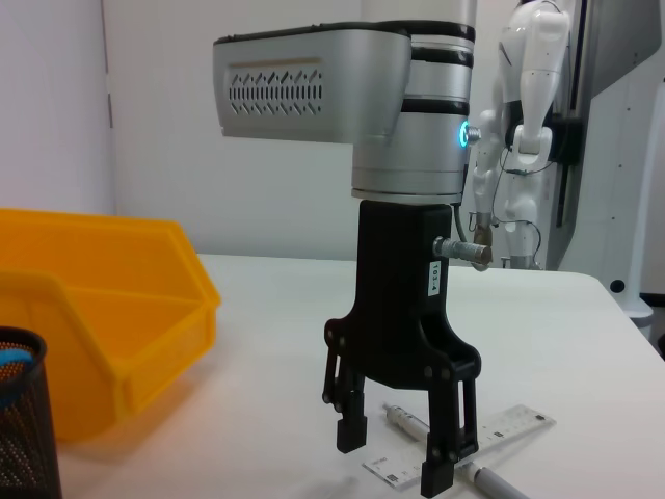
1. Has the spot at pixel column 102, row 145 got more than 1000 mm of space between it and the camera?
No.
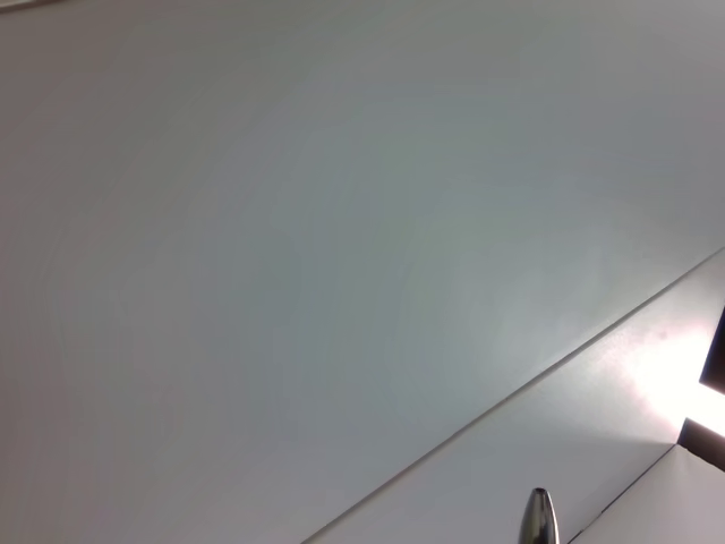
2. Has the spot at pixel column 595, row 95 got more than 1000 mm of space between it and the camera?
No.
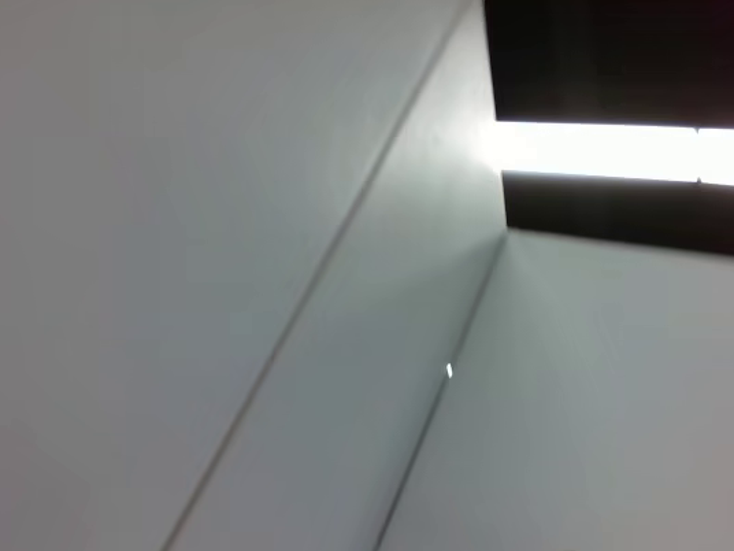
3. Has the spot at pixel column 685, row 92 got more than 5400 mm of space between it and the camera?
No.
